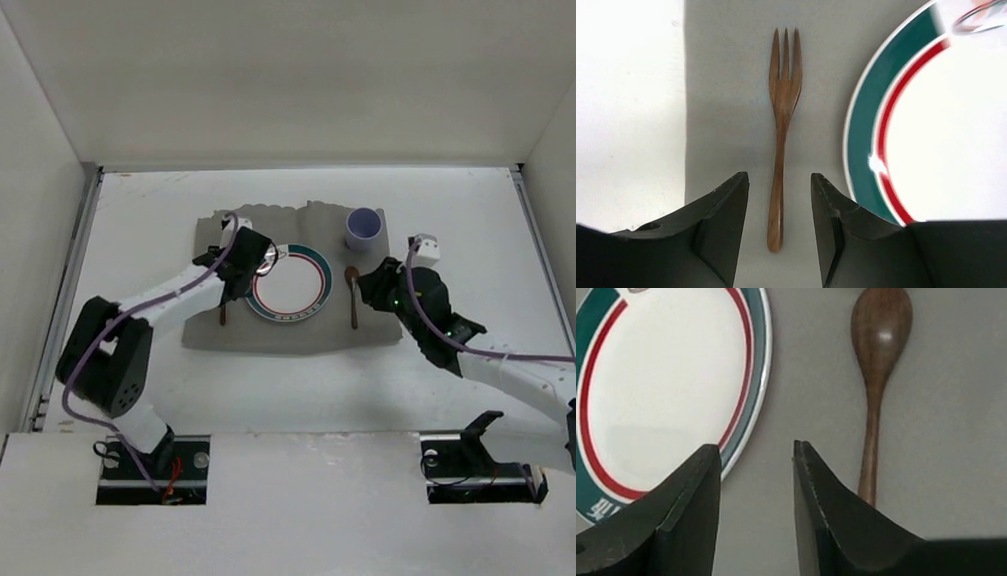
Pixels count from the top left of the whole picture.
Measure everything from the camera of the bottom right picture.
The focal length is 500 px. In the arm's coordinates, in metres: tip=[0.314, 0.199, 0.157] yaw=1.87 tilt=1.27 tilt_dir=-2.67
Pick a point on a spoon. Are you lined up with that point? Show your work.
Spoon: at (879, 360)
Where the gripper would land if lowered vertically: (881, 499)
Error right in the image: about 0.007 m
Error up in the image: about 0.069 m
Image right, in the arm's axes = (cos(yaw), sin(yaw)) = (cos(1.87), sin(1.87)) = (-0.295, 0.956)
Image up, in the arm's axes = (-sin(yaw), cos(yaw)) = (-0.956, -0.295)
Move = error right * image right + error up * image up = 0.007 * (-0.295, 0.956) + 0.069 * (-0.956, -0.295) = (-0.068, -0.014) m
Goal = tip + move = (0.314, 0.199) + (-0.068, -0.014) = (0.246, 0.185) m
Distance to move = sqrt((-0.068)^2 + (-0.014)^2) = 0.069 m
Lined up (within 0.02 m)? 0.069 >= 0.02, so no
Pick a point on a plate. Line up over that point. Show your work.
Plate: at (663, 367)
Where the gripper would land if lowered vertically: (881, 499)
Error right in the image: about -0.141 m
Error up in the image: about 0.097 m
Image right, in the arm's axes = (cos(yaw), sin(yaw)) = (cos(1.87), sin(1.87)) = (-0.295, 0.956)
Image up, in the arm's axes = (-sin(yaw), cos(yaw)) = (-0.956, -0.295)
Move = error right * image right + error up * image up = -0.141 * (-0.295, 0.956) + 0.097 * (-0.956, -0.295) = (-0.051, -0.163) m
Goal = tip + move = (0.314, 0.199) + (-0.051, -0.163) = (0.263, 0.036) m
Distance to move = sqrt((-0.051)^2 + (-0.163)^2) = 0.171 m
Lined up before moving (within 0.02 m)? 0.171 >= 0.02, so no
